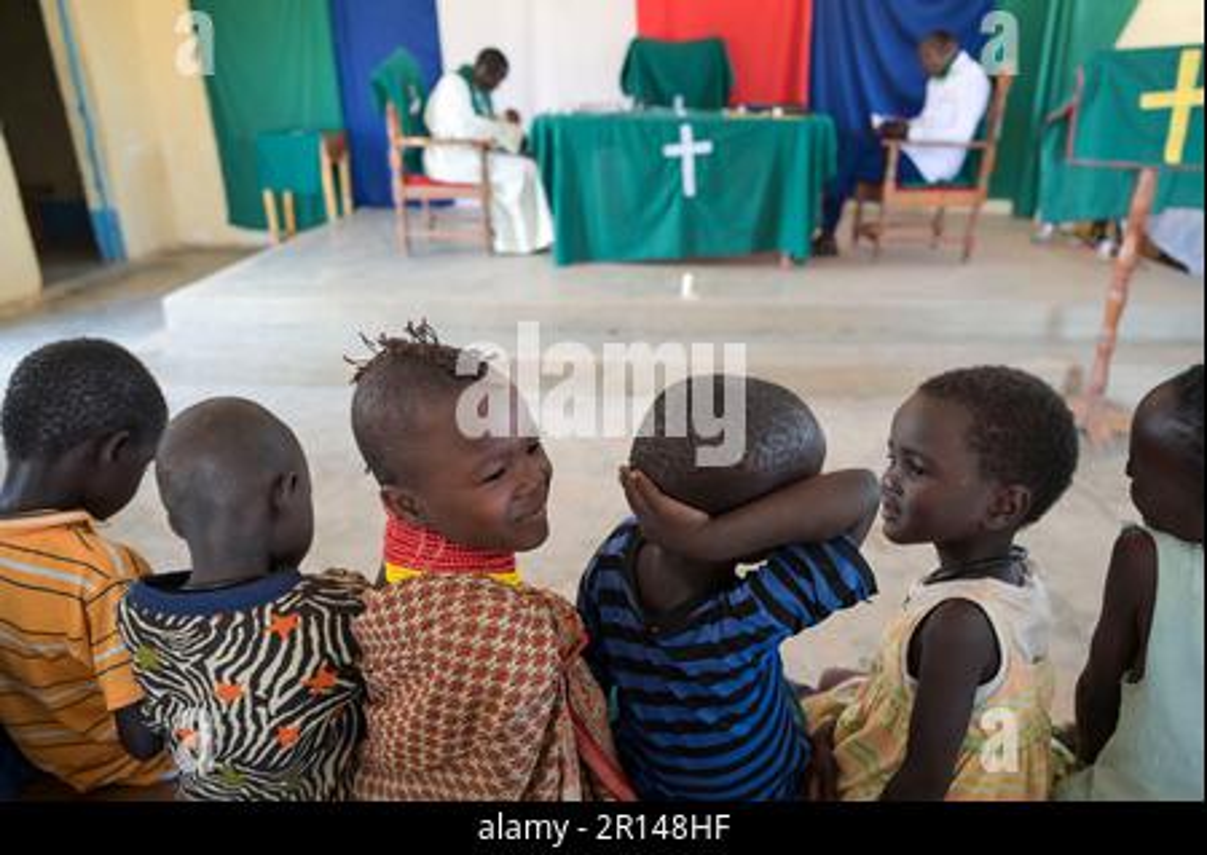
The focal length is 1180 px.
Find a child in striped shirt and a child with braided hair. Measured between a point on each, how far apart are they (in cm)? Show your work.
Child in striped shirt: pixel (720, 612), depth ≈ 128.9 cm
Child with braided hair: pixel (465, 596), depth ≈ 122.8 cm
Difference across the image ≈ 27.2 cm
Depth difference = 128.9 − 122.8 = 6.1 cm
Straight-line distance = √(difference across the image² + depth difference²) = √(27.2² + 6.1²) = 27.9 cm
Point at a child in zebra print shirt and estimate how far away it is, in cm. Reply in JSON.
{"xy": [248, 620], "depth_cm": 133.3}
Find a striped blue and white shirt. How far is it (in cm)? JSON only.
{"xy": [712, 668], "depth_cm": 131.6}
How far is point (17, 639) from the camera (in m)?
1.593
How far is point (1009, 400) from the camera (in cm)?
131.0
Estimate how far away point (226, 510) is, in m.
1.355
